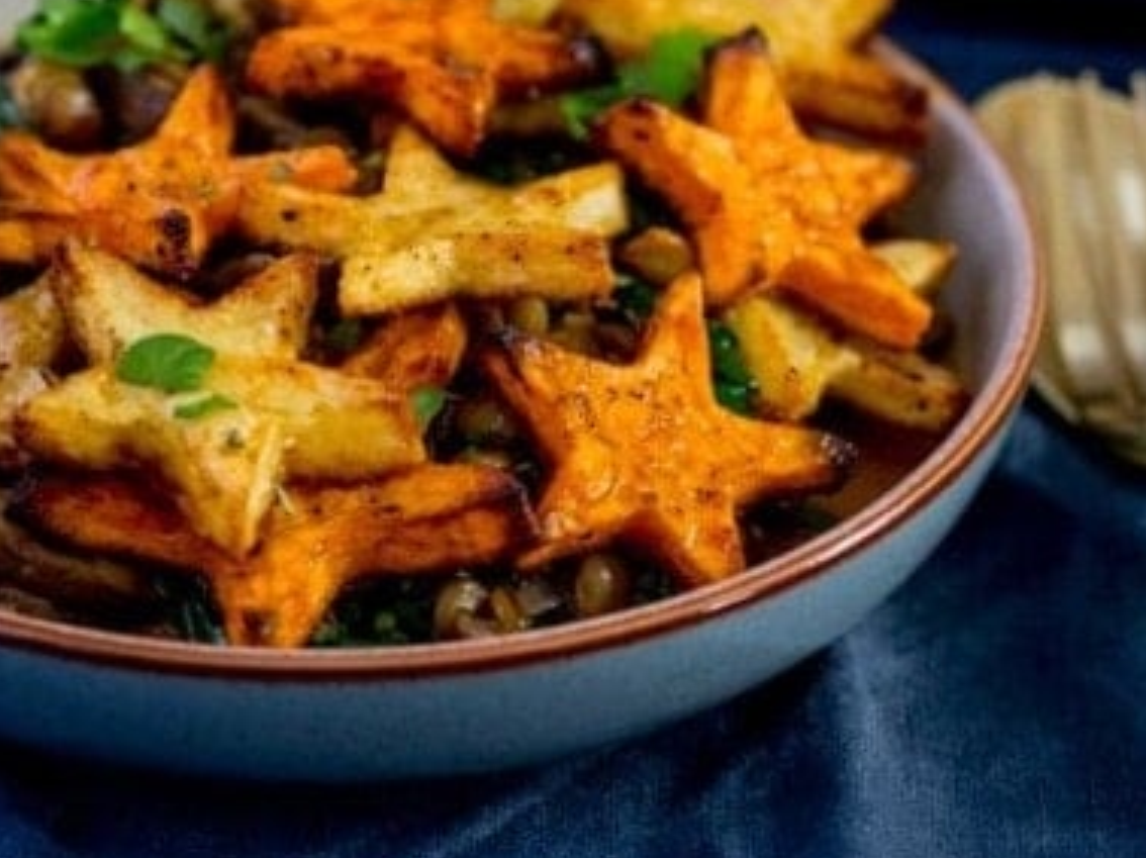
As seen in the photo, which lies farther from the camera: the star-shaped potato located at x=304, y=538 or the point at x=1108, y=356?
The point at x=1108, y=356.
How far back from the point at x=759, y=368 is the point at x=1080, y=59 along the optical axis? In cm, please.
Approx. 14.0 cm.
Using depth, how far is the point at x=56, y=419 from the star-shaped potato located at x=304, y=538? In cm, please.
Approx. 3.5 cm.
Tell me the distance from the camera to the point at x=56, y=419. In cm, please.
Approx. 55.4 cm.
